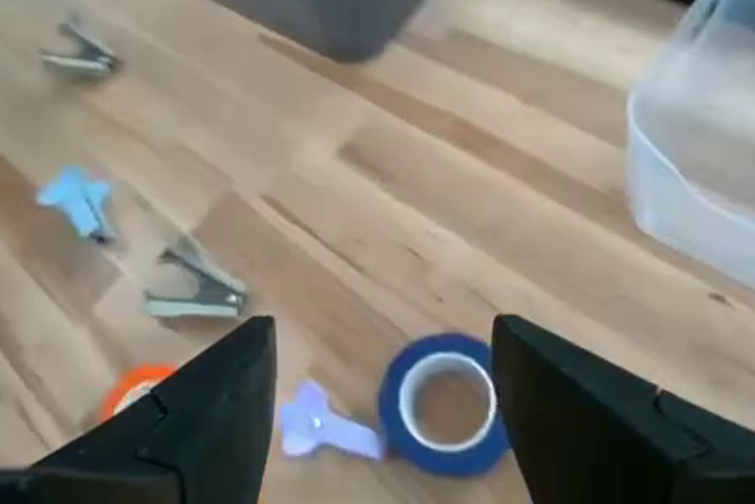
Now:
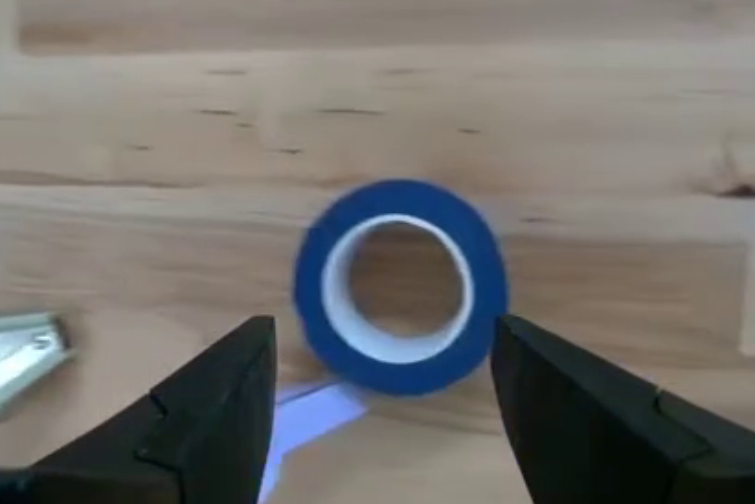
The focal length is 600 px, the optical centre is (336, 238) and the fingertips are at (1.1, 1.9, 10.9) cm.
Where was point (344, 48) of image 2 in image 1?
[505, 267]
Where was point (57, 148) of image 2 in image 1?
[316, 212]
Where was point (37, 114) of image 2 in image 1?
[320, 190]
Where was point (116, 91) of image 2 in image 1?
[369, 207]
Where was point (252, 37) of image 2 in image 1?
[461, 229]
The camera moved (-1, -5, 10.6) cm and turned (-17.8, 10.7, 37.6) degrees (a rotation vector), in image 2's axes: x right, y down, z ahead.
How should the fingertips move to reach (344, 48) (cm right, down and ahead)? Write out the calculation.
In image 1: (505, 267)
Lens distortion: small
Without the rotation = (505, 267) rotated by (17.8, -10.7, -37.6) degrees = (323, 14)
Parallax in y = 14 - 48 = -34 px
Pixels from centre = 14 - 238 = -224 px
Depth = (focal length * move down - pixels from centre * move ahead) / parallax = (600 * (-5) - (-224) * 10.6) / (-34) = (-3000 - (-2374.4)) / (-34) = -625.6 / (-34) = 18.4 cm
Right of the camera = (x - centre x) * depth / focal length = (344 - 336) * 18.4 / 600 = 0.2 cm
Down from the camera = (y - centre y) * depth / focal length = (48 - 238) * 18.4 / 600 = -5.8 cm
Offset = (right, down, depth) - fingertips = (0.2, -5.8, 18.4) - (1.1, 1.9, 10.9) = (-0.9, -7.7, 7.5) cm
Is that point where the fingertips would close? no
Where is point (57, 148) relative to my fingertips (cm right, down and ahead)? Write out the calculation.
In image 1: (316, 212)
Lens distortion: small
Without the rotation = (316, 212) rotated by (17.8, -10.7, -37.6) degrees = (129, 84)
Parallax in x = 129 - 57 = 72 px
Pixels from centre = 129 - 336 = -207 px
Depth = (focal length * move right - pixels from centre * move ahead) / parallax = (600 * (-1) - (-207) * 10.6) / 72 = (-600 - (-2194.2)) / 72 = 1594.2 / 72 = 22.1 cm
Right of the camera = (x - centre x) * depth / focal length = (57 - 336) * 22.1 / 600 = -10.3 cm
Down from the camera = (y - centre y) * depth / focal length = (148 - 238) * 22.1 / 600 = -3.3 cm
Offset = (right, down, depth) - fingertips = (-10.3, -3.3, 22.1) - (1.1, 1.9, 10.9) = (-11.4, -5.2, 11.2) cm
Is that point where the fingertips would close? no
